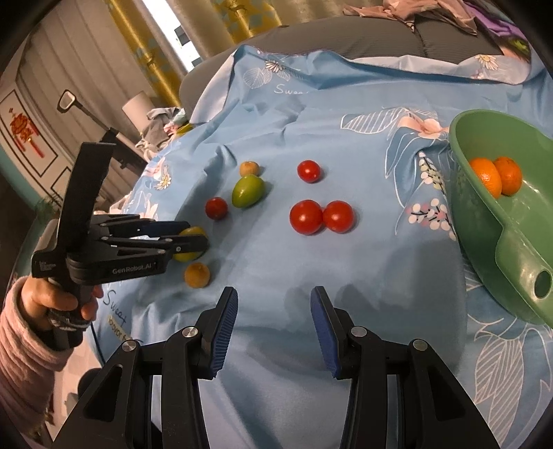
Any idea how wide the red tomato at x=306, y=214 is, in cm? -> Around 3.0 centimeters across.
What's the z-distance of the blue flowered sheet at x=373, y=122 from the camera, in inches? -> Somewhere near 9.0 inches.
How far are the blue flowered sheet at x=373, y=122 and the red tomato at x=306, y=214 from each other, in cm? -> Somewhere around 17.2 centimeters.
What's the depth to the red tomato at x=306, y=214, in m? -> 0.183 meters or so.
